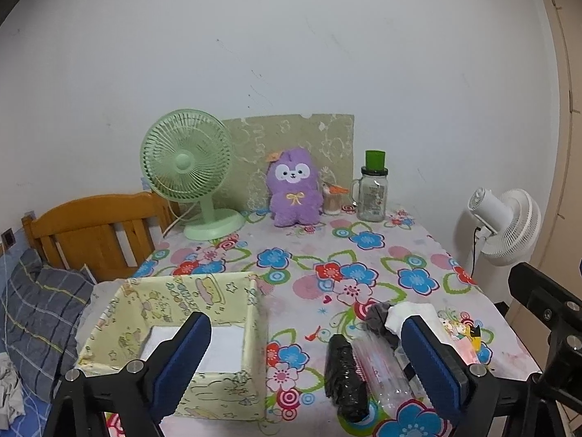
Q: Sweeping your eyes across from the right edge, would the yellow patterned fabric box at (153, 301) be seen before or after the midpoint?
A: after
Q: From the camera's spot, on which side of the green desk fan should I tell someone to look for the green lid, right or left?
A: right
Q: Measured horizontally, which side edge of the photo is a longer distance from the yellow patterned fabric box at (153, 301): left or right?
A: right
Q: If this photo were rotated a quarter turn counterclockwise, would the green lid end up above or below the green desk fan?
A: above
